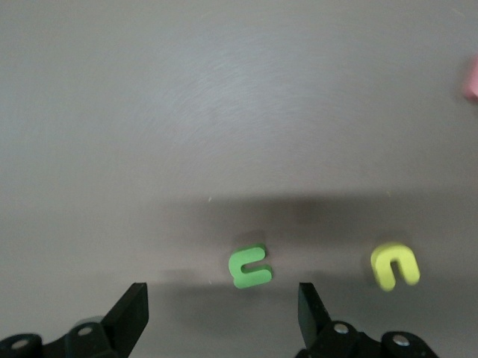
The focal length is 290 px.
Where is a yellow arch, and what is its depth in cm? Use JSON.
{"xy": [389, 253], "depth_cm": 16.8}
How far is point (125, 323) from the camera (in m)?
0.12
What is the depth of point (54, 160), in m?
0.19
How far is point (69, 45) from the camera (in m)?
0.18
